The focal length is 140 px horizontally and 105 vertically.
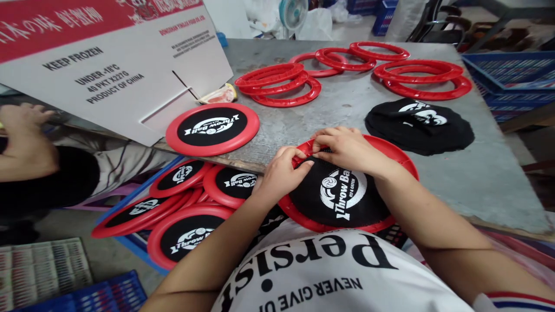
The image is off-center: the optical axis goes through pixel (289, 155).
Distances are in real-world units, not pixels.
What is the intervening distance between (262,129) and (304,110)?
0.183m

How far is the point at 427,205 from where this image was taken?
0.638ft

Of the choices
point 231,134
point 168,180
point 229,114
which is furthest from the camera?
point 168,180

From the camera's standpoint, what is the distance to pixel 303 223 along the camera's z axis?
1.033ft

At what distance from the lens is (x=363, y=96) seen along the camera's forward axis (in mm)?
532

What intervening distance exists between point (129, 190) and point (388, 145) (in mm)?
1155

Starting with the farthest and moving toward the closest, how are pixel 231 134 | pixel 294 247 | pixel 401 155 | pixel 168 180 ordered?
pixel 168 180 → pixel 231 134 → pixel 401 155 → pixel 294 247

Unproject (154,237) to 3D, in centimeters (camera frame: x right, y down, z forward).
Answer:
(-45.8, 36.7, 46.2)

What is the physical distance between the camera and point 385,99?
1.696 feet

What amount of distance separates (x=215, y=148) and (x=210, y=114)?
0.183 m

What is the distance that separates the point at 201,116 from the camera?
18.91 inches

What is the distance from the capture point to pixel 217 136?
16.73 inches

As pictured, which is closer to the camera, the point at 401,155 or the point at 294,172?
the point at 294,172

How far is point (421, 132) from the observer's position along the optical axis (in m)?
0.377

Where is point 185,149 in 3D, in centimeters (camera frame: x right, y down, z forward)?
(-31.8, -2.3, 41.3)

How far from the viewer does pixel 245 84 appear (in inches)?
20.80

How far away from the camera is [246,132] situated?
431 mm

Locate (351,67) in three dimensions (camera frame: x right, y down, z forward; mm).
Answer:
(276, -531, 620)

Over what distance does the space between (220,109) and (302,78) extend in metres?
0.351

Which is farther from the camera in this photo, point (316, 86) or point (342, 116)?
point (316, 86)

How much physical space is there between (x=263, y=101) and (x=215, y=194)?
49.0 cm

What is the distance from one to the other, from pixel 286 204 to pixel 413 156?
0.381m

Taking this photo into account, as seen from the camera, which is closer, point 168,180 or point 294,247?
point 294,247
